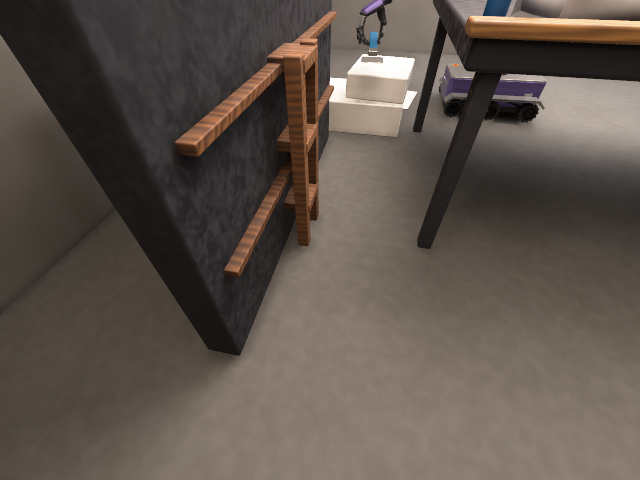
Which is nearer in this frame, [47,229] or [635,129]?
[47,229]

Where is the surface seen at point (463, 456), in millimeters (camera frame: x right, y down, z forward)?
(386, 583, 768)

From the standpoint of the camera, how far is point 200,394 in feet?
2.868

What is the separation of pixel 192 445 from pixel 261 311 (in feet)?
1.423

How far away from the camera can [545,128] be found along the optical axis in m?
2.158

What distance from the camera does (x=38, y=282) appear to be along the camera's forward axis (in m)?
1.166

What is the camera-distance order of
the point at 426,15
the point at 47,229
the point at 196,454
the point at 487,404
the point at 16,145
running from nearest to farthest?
the point at 196,454 < the point at 487,404 < the point at 16,145 < the point at 47,229 < the point at 426,15

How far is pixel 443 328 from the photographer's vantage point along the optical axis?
1.026 m

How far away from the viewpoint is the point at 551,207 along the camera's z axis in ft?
4.930

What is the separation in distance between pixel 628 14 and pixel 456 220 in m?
0.849

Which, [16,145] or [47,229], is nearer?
[16,145]

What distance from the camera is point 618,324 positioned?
1.037 meters

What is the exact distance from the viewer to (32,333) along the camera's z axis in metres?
1.012

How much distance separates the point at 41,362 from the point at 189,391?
524 mm

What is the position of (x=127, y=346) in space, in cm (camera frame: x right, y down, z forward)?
(-66.0, 36.5, 97.9)

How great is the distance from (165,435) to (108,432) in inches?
6.45

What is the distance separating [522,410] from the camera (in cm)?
84.4

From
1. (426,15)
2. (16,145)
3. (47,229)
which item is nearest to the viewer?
(16,145)

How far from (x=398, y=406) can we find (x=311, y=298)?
46.0cm

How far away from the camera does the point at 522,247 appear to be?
4.273ft

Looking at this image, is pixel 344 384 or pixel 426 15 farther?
pixel 426 15

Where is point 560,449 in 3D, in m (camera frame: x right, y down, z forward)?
(0.656, 0.572, 0.779)

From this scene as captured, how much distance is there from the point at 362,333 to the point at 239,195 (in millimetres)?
631
